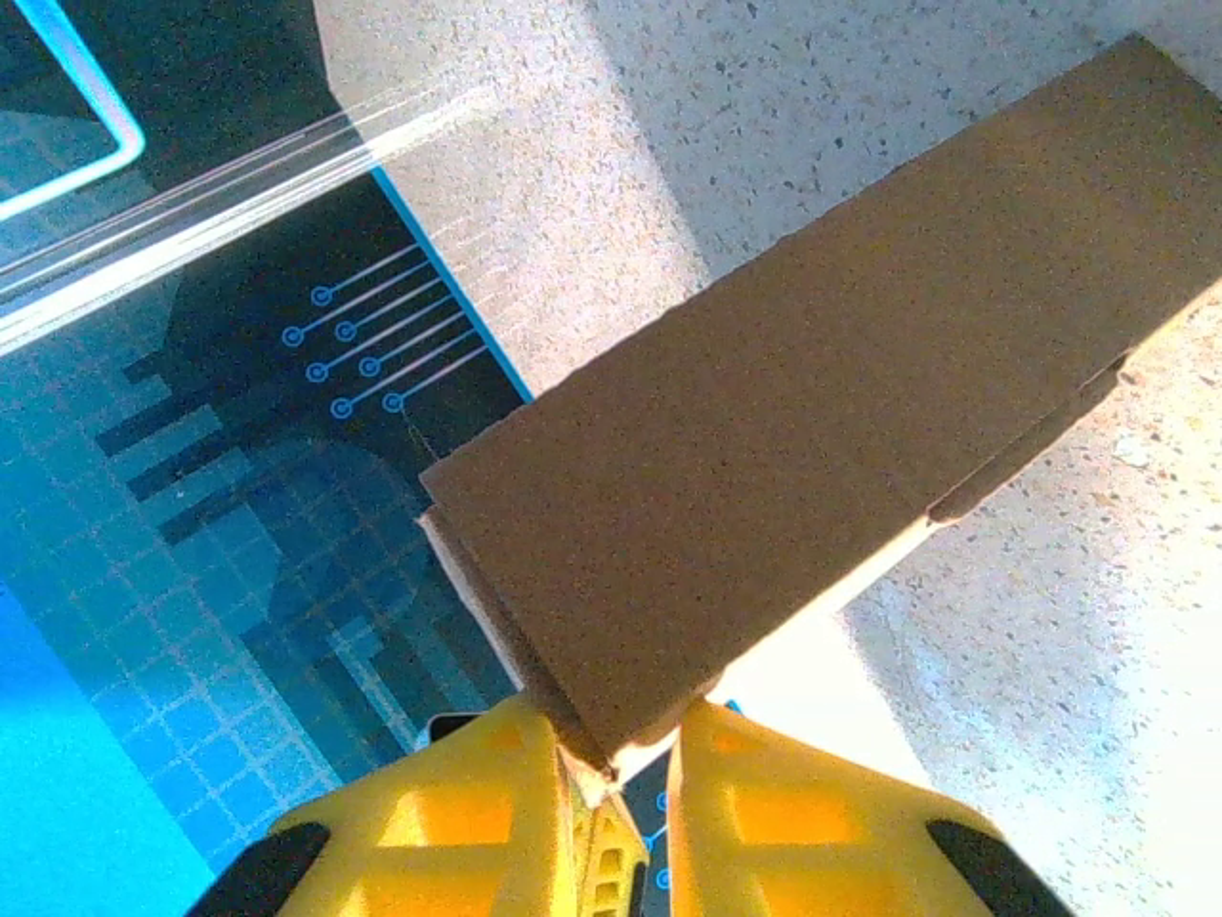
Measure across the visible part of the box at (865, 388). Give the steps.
Actual size ≈ 4.3 cm
Edges: (773, 248), (953, 521)
Size in pixels = sqrt((953 - 773)^2 + (521 - 248)^2) = 327 px
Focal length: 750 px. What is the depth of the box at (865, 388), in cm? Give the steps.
Distance from the camera = focal length * actual size / size in pixels = 750 * 4.3 / 327 = 9.9 cm
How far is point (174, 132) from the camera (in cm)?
53.3
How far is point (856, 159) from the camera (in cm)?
18.9
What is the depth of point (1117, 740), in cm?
23.3
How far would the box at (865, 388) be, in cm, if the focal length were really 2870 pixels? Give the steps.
Distance from the camera = focal length * actual size / size in pixels = 2870 * 4.3 / 327 = 37.7 cm
